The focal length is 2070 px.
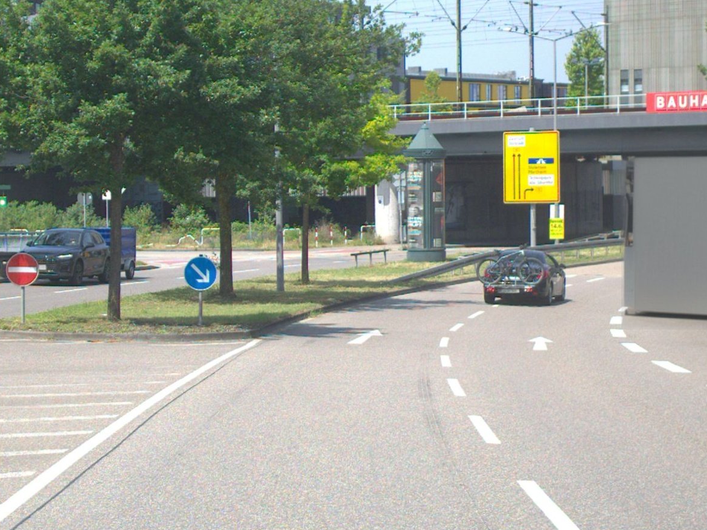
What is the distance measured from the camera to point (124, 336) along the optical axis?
114 feet

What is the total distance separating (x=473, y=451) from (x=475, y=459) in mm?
728

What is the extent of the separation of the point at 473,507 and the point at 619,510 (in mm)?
908

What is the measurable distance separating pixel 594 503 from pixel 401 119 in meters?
46.4

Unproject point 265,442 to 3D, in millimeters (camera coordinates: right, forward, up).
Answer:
(-732, 17234, -1469)

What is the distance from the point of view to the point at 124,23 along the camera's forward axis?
36.1 meters

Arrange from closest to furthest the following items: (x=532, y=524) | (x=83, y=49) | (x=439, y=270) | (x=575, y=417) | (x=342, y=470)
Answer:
(x=532, y=524) → (x=342, y=470) → (x=575, y=417) → (x=83, y=49) → (x=439, y=270)

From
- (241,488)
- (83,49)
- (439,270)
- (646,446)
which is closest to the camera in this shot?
(241,488)

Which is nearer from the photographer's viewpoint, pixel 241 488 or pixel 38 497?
pixel 38 497

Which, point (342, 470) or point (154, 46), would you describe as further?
point (154, 46)

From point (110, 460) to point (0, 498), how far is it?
2463 mm

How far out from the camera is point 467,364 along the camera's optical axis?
1176 inches

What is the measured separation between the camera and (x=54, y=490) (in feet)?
43.8

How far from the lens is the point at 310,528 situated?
465 inches

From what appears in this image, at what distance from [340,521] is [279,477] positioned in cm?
247

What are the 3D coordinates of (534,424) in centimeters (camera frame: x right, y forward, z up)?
(172, 1973, -151)

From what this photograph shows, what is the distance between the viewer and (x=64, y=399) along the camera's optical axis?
21.2m

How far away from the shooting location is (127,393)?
879 inches

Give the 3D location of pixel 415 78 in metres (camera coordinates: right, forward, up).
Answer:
(1.57, 52.57, 4.71)

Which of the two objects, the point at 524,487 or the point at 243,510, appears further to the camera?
the point at 524,487

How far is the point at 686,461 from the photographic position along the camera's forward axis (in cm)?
1647

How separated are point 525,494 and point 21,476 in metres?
3.46

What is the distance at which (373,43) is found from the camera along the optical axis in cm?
5076
